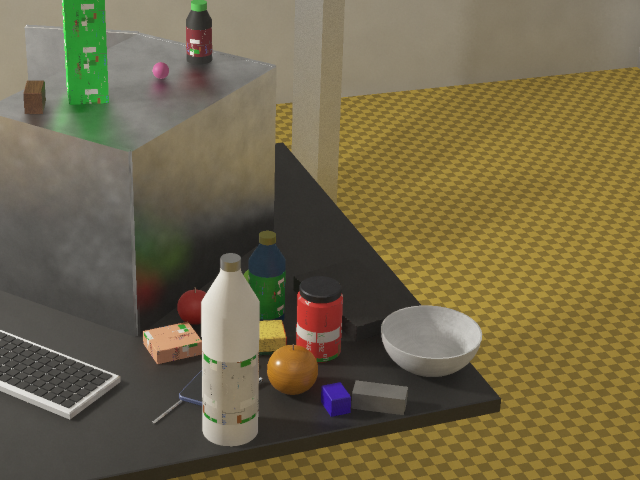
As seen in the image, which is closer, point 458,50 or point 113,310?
point 113,310

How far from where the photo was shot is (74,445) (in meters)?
2.227

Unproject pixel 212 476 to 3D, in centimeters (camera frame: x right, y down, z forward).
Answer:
(-26.3, 57.9, 351.3)

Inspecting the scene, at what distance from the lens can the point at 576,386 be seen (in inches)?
154.04

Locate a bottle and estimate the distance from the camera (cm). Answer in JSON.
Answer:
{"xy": [268, 277], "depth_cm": 250.6}

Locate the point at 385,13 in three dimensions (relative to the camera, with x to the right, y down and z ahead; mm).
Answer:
(254, -880, 5573)

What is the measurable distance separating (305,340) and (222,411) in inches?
10.88

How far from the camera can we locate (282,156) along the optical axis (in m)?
3.192

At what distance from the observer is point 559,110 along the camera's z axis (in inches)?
221.65

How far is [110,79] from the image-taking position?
8.593 feet

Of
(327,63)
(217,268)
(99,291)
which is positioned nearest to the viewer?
(99,291)

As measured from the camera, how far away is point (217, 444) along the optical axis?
2.240 meters

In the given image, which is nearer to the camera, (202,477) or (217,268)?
(217,268)

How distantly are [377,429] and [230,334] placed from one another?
32.8cm

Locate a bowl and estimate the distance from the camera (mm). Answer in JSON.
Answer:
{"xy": [430, 339], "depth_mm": 2505}

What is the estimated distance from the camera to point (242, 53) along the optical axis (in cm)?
545.2

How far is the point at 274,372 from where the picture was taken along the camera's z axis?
233.3 centimetres

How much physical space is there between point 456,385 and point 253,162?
614 mm

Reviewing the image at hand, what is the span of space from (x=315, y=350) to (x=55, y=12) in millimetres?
3031
